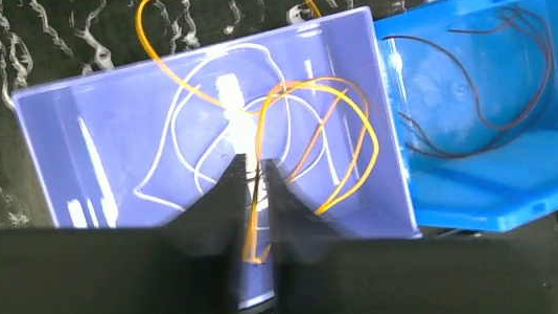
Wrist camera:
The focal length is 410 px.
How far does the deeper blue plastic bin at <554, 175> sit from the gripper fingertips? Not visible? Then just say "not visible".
25.8 centimetres.

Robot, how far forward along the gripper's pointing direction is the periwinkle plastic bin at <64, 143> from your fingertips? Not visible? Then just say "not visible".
8.9 centimetres.

